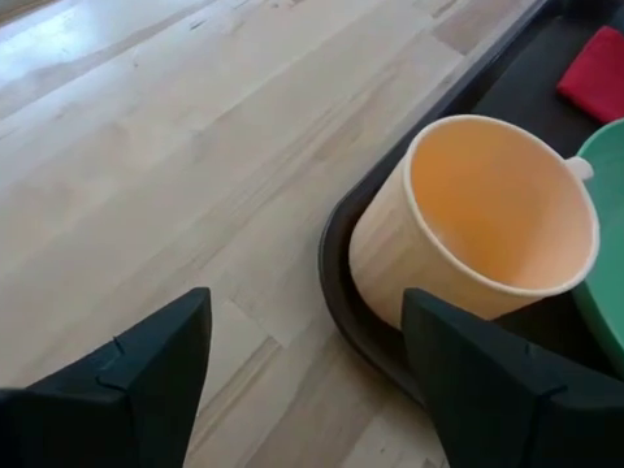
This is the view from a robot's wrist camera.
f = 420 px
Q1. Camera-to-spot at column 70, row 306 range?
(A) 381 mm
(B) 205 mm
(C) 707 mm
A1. B

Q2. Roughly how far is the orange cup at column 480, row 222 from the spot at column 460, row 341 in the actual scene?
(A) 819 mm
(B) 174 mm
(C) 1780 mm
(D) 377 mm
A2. B

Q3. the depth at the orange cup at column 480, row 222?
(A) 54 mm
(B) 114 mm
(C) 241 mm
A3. C

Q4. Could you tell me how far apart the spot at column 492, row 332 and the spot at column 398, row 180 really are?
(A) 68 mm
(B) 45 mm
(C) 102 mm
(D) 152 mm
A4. C

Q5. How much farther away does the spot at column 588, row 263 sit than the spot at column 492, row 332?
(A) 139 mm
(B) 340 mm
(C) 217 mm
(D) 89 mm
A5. D

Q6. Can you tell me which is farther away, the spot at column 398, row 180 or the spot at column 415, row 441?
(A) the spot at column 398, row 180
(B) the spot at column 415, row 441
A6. B

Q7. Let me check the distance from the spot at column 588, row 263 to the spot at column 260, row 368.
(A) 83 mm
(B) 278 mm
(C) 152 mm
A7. C

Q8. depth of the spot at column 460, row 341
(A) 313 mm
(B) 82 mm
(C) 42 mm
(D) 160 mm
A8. B

